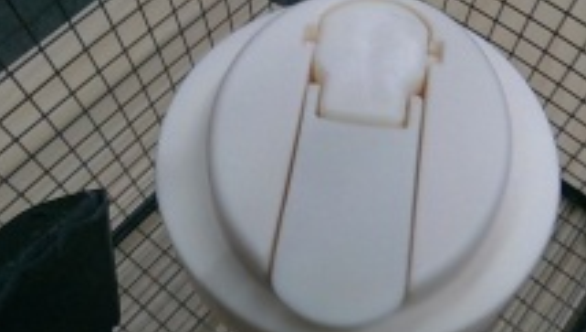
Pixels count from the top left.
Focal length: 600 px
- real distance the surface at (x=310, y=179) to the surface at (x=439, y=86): 1.2 in.
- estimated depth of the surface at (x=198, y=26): 14.6 in.
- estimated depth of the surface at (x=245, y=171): 4.2 in.
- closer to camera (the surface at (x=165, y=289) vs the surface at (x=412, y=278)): The surface at (x=412, y=278).
